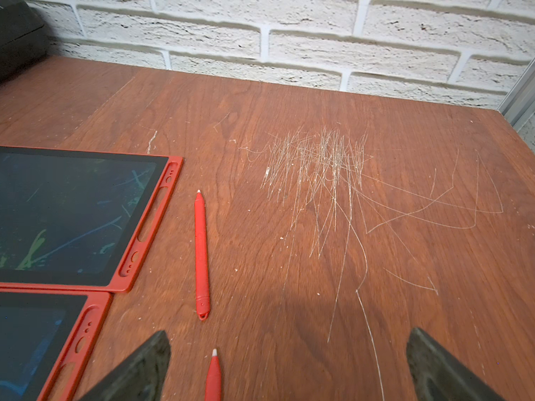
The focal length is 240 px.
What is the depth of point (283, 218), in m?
0.222
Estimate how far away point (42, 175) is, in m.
0.231
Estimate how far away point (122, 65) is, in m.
0.389
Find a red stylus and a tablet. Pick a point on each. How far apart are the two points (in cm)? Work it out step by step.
Red stylus: pixel (201, 224), depth ≈ 20.9 cm
Tablet: pixel (59, 222), depth ≈ 20.0 cm
Difference in the image plane ≈ 11.7 cm
Depth difference = 20.9 − 20.0 = 0.9 cm
Total distance = √(difference in the image plane² + depth difference²) = √(11.7² + 0.9²) = 11.7 cm
